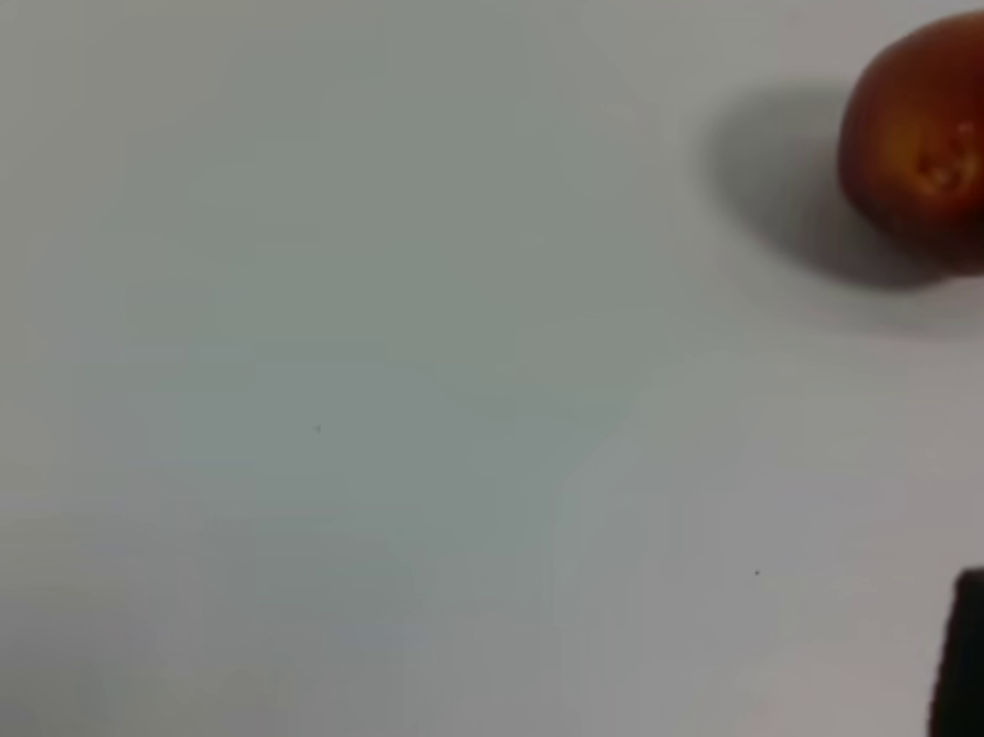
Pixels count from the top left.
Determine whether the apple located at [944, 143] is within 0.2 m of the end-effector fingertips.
no
